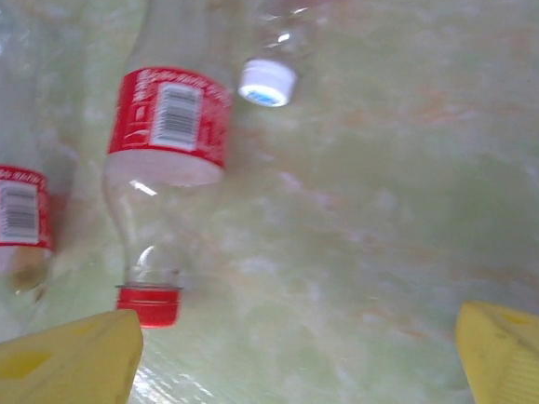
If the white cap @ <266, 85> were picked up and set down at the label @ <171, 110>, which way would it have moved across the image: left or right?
left

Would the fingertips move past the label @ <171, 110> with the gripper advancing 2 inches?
Nope

